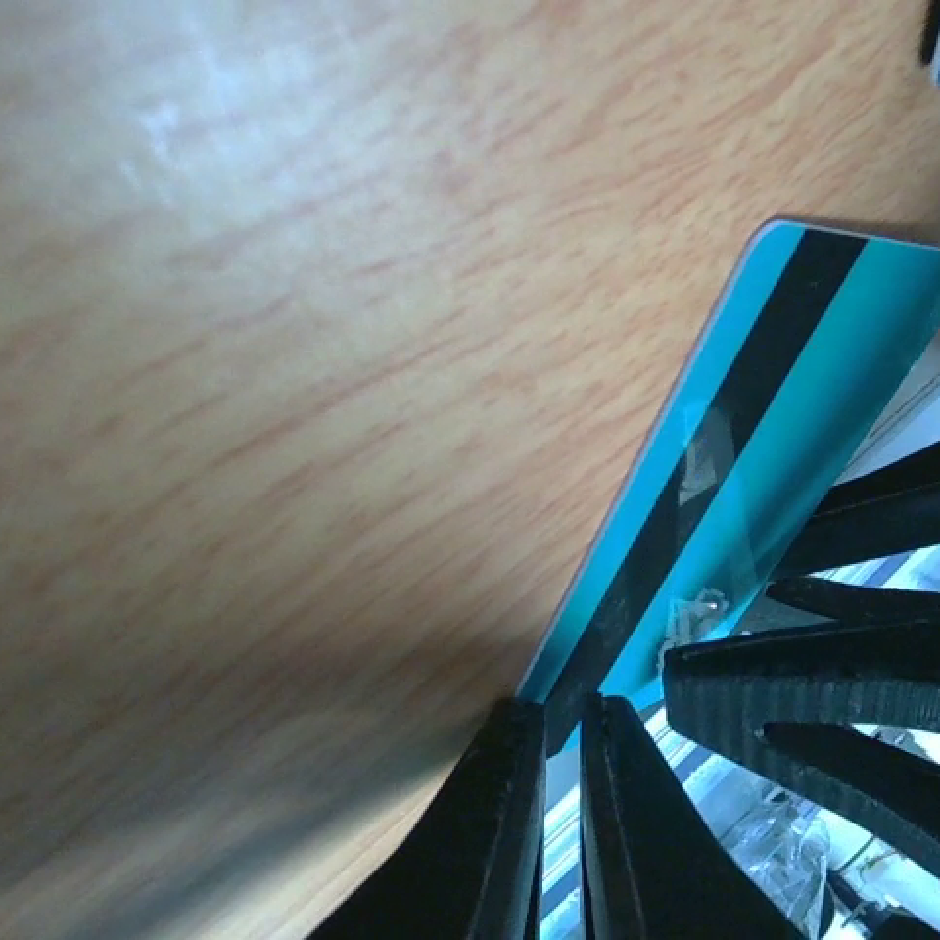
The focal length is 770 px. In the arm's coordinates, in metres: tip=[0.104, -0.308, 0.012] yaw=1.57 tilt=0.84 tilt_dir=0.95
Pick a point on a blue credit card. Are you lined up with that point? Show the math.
Blue credit card: at (825, 318)
Going straight down, the gripper lands at: (536, 708)
Error right in the picture ≈ 0.041 m
Error up in the picture ≈ 0.042 m
Picture right, in the arm's axes = (cos(yaw), sin(yaw)) = (cos(1.57), sin(1.57)) = (0.001, 1.000)
Picture up, in the arm's axes = (-sin(yaw), cos(yaw)) = (-1.000, 0.001)
Move = error right × picture right + error up × picture up = 0.041 × (0.001, 1.000) + 0.042 × (-1.000, 0.001) = (-0.042, 0.041) m
Goal = tip + move = (0.104, -0.308) + (-0.042, 0.041) = (0.062, -0.267) m
Length of the move = √((-0.042)² + 0.041²) = 0.059 m
Lined up (within 0.02 m)? 0.059 ≥ 0.02, so no
